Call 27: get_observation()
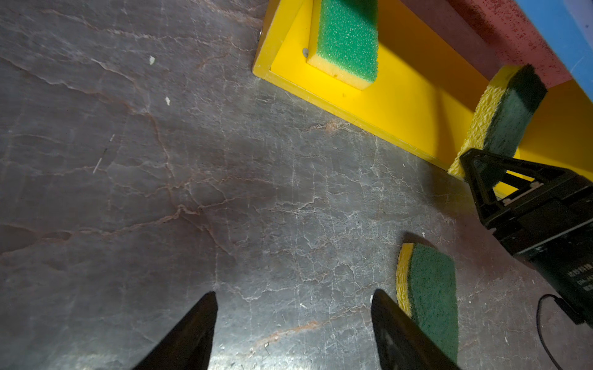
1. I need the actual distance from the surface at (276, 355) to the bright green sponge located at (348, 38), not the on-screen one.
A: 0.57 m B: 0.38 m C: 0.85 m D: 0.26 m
D
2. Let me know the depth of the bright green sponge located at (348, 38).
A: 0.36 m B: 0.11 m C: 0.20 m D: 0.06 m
C
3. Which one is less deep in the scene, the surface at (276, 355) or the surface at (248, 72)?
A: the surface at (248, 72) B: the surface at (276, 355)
B
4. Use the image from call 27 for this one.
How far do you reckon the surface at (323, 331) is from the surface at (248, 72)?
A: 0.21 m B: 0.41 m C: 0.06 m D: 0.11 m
A
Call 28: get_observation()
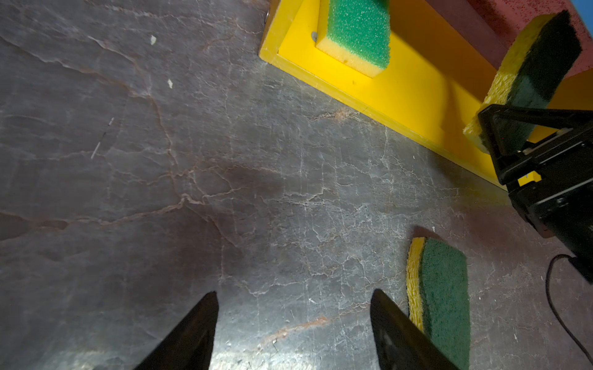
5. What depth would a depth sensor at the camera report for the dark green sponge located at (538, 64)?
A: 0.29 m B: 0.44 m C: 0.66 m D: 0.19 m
D
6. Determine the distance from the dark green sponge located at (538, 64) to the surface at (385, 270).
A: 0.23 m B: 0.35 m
A
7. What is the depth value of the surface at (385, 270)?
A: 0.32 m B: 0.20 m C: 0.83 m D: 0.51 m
B
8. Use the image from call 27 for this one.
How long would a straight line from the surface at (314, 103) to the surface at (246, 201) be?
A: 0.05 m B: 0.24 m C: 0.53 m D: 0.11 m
D
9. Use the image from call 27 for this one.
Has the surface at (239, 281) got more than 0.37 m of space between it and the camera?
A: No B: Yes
A
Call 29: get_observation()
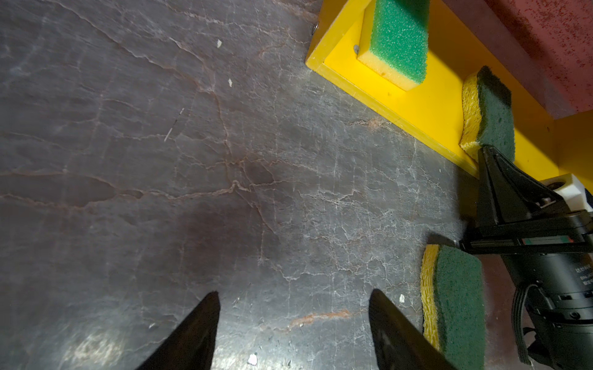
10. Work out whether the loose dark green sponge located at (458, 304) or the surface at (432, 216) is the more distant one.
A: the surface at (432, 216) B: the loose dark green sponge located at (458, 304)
A
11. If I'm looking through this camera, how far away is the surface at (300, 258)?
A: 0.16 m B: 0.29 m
A
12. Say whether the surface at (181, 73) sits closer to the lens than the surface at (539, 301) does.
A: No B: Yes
B
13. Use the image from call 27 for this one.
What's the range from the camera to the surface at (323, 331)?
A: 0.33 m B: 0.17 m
B
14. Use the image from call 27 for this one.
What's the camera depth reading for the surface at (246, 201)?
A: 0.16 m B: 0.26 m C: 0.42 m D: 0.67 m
A
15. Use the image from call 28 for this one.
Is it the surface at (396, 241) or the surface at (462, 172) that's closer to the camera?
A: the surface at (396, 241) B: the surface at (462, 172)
A
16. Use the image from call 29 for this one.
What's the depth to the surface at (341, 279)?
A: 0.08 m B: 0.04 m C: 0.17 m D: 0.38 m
C
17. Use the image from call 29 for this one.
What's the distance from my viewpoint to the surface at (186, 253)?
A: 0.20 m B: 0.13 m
B
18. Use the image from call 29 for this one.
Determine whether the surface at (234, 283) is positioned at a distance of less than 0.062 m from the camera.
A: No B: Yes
A
